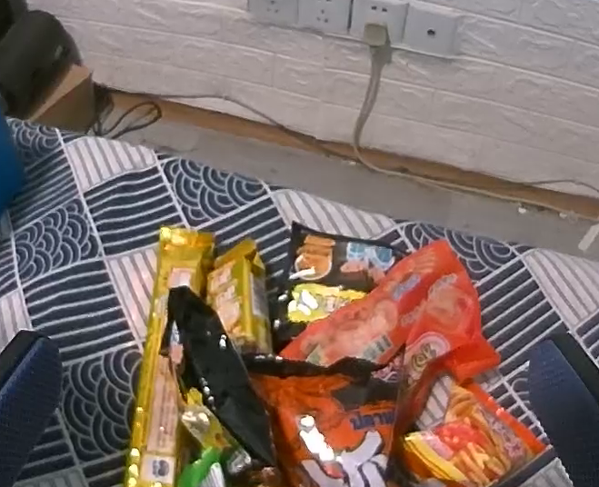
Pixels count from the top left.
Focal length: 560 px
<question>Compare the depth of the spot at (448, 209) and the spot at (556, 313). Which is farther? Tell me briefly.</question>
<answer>The spot at (448, 209).</answer>
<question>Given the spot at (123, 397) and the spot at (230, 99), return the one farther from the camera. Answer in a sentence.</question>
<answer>The spot at (230, 99), it's more distant.</answer>
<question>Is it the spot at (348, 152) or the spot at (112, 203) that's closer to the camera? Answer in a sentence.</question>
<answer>The spot at (112, 203) is the nearer one.</answer>
